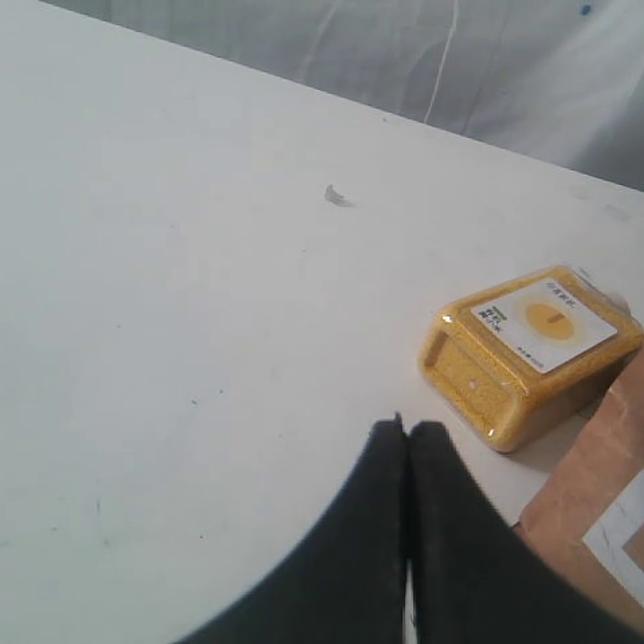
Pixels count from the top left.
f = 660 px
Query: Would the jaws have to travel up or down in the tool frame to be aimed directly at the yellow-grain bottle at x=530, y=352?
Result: down
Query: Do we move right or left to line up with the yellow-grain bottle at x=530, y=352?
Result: right
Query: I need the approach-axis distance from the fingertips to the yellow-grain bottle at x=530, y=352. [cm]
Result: 23.6
